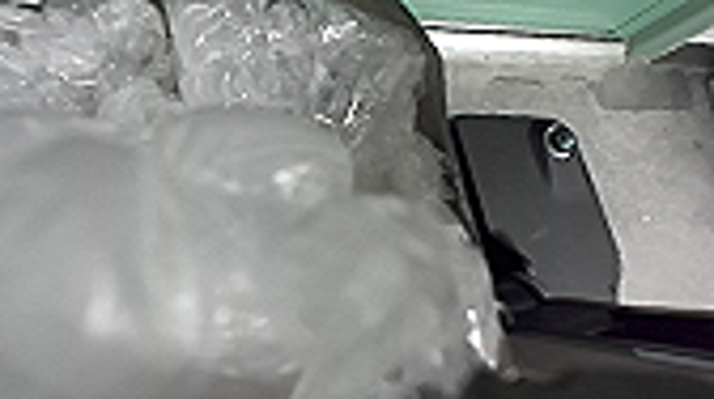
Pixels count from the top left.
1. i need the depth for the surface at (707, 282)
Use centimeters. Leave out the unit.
114.4
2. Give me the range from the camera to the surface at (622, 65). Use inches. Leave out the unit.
47.5
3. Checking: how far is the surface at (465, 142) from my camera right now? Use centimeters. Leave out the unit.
56.7
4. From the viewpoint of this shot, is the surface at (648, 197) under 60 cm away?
no
